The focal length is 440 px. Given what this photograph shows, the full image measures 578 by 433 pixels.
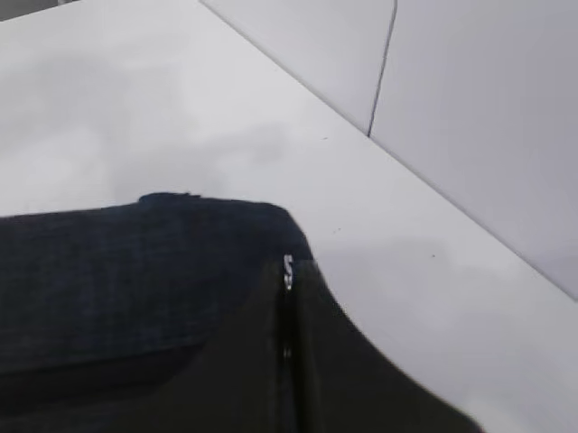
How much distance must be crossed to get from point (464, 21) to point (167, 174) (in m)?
0.287

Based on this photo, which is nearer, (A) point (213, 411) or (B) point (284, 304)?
(A) point (213, 411)

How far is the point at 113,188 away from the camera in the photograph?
0.418 meters

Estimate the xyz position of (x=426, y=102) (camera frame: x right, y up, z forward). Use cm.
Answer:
(11.6, 8.4, 38.1)

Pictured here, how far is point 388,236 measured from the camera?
0.384 meters

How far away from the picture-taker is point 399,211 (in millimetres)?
402

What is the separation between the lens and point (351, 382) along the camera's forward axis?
0.068 meters

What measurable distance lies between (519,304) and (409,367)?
0.104 metres

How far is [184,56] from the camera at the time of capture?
22.32 inches

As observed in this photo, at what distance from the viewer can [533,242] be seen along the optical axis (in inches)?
13.83

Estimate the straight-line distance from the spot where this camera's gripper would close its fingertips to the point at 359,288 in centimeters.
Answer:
24.2

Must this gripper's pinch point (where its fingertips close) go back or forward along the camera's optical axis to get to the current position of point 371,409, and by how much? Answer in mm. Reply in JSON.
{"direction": "back", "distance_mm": 61}

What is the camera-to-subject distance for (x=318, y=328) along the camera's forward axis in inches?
3.37

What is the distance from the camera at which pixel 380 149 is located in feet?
1.493

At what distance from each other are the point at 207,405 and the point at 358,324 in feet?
0.935

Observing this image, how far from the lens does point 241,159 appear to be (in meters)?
0.446

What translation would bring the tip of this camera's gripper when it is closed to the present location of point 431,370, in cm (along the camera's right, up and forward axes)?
(9.9, -9.3, 19.0)

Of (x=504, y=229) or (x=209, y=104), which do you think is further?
(x=209, y=104)

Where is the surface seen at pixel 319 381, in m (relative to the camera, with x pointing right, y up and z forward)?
(0.004, -0.028, 0.069)

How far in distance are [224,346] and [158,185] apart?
362 millimetres

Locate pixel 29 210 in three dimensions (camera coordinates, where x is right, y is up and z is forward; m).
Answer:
(-0.234, -0.009, 0.400)

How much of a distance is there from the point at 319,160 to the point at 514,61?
196 mm

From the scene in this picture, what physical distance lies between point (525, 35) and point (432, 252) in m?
0.176

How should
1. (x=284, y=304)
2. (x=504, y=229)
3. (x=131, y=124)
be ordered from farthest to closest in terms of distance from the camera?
(x=131, y=124)
(x=504, y=229)
(x=284, y=304)

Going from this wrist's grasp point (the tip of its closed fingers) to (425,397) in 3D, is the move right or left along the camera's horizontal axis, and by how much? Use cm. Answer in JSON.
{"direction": "right", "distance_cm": 2.0}

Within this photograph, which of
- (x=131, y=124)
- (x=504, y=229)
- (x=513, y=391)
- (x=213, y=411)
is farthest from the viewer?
(x=131, y=124)

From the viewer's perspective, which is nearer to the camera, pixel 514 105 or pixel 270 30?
pixel 514 105
